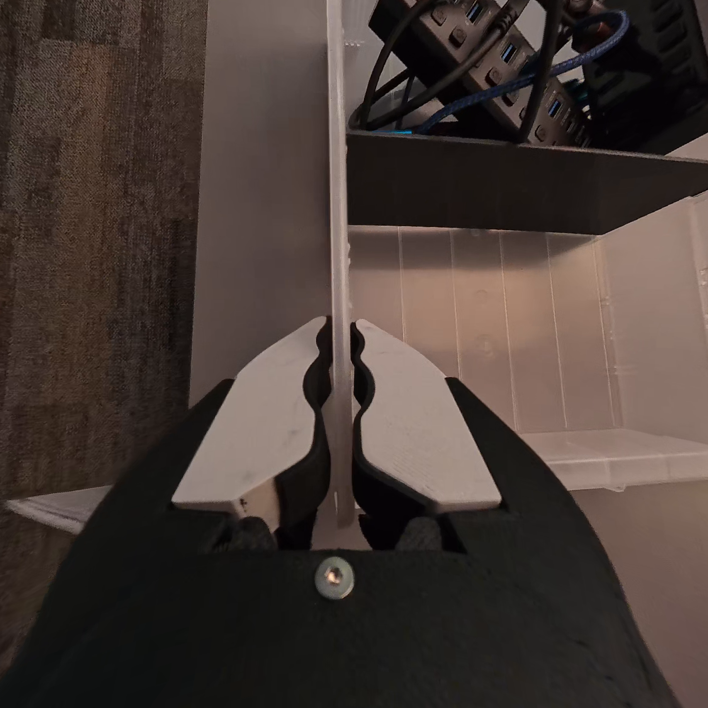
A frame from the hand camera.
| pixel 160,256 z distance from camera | 0.883m |
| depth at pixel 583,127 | 0.200m |
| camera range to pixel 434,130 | 0.193m |
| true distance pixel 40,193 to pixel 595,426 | 1.263m |
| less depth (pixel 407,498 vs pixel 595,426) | pixel 407,498 |
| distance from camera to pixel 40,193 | 0.848m |
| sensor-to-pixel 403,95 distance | 0.212m |
